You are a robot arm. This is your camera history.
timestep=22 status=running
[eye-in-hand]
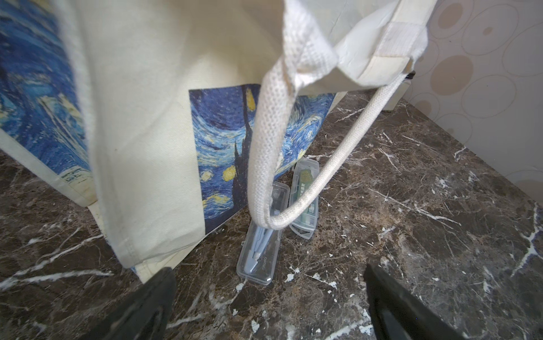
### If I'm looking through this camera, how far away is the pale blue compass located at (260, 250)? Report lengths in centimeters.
The depth is 24.2 centimeters.

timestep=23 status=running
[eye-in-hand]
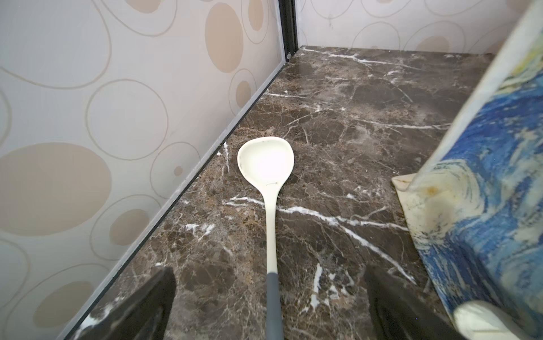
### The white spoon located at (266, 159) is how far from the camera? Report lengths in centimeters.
27.1 centimeters, roughly.

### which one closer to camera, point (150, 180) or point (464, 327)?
I'd say point (464, 327).

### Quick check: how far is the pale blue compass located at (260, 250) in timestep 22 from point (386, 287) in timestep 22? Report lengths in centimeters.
Close to 18.1 centimeters.

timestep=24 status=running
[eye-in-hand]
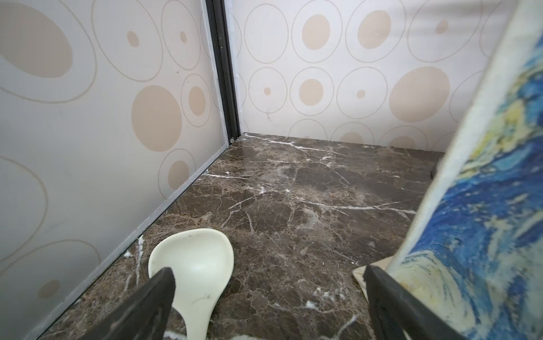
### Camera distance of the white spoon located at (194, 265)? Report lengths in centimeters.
19.3 centimeters or so.

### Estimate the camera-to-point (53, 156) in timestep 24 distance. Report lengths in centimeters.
Estimated at 20.8 centimeters.

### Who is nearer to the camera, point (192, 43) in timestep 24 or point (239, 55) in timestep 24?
The closer one is point (192, 43) in timestep 24.

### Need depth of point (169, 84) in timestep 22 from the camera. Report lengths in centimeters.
Point (169, 84) in timestep 22 sits about 9.5 centimeters away.

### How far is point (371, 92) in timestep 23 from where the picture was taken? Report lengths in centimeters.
Somewhere near 34.4 centimeters.

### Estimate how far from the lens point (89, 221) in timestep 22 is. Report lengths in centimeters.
Close to 23.9 centimeters.

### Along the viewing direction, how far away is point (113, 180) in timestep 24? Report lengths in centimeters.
It's roughly 27.2 centimeters from the lens.

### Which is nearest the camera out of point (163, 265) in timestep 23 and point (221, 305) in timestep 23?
Looks like point (221, 305) in timestep 23.

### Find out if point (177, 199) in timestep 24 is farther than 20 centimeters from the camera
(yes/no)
yes

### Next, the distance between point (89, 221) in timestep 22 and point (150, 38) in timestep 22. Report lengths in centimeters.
Looks like 26.4 centimeters.

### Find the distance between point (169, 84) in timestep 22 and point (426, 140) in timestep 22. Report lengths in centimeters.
Straight line: 62.0 centimeters.

